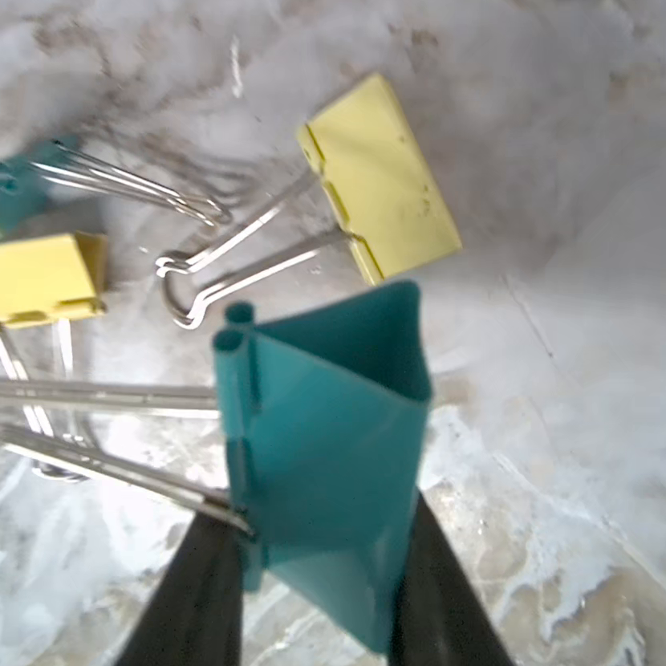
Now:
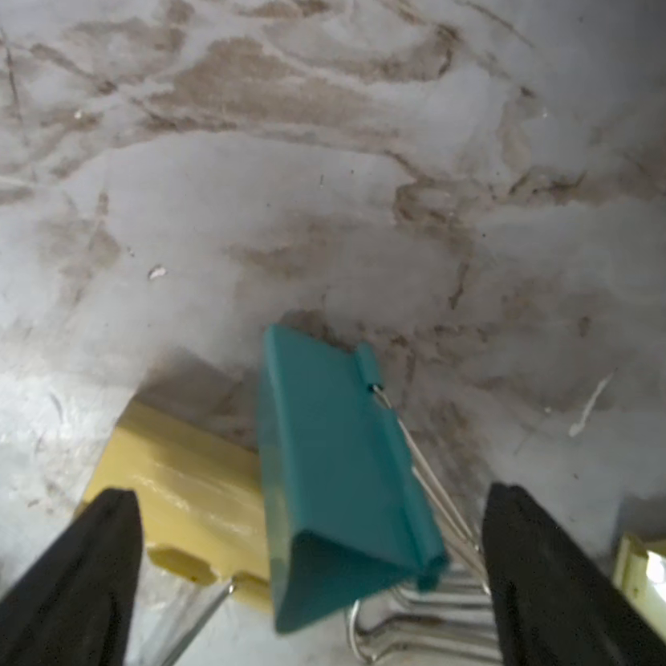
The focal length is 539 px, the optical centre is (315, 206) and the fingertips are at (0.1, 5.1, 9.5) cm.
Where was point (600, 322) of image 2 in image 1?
[205, 12]
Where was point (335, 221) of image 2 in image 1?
[13, 80]
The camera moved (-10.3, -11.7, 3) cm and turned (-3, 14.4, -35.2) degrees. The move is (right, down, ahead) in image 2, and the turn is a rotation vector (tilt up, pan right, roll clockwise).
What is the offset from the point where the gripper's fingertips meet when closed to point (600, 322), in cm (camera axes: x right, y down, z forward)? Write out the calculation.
Match in image 1: (205, 12)
Lens distortion: small
Corrected for the turn = (205, 12) rotated by (3, -14.4, 35.2) degrees = (216, -103)
Disparity in y = -103 - 322 = -425 px
Pixels from centre = -103 - 206 = -309 px
Depth = (focal length · move down - pixels from centre · move ahead) / disparity = (539 · (-11.7) - (-309) · 3) / (-425) = (-6306.3 - (-927)) / (-425) = -5379.3 / (-425) = 12.7 cm
Right of the camera ≈ 6.7 cm
Down from the camera ≈ 2.5 cm
Offset = (right, down, depth) - fingertips = (6.7, 2.5, 12.7) - (0.1, 5.1, 9.5) = (6.6, -2.6, 3.2) cm
Between the fingers? no
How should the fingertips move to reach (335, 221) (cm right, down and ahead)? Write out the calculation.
Match in image 1: (13, 80)
Lens distortion: small
Corrected for the turn = (13, 80) rotated by (3, -14.4, 35.2) degrees = (-23, -201)
Disparity in y = -201 - 221 = -422 px
Pixels from centre = -201 - 206 = -407 px
Depth = (focal length · move down - pixels from centre · move ahead) / disparity = (539 · (-11.7) - (-407) · 3) / (-422) = (-6306.3 - (-1221)) / (-422) = -5085.3 / (-422) = 12.1 cm
Right of the camera = (x - centre x) · depth / focal length = (335 - 315) · 12.1 / 539 = 0.4 cm
Down from the camera = (y - centre y) · depth / focal length = (221 - 206) · 12.1 / 539 = 0.3 cm
Offset = (right, down, depth) - fingertips = (0.4, 0.3, 12.1) - (0.1, 5.1, 9.5) = (0.3, -4.8, 2.6) cm
Between the fingers? no
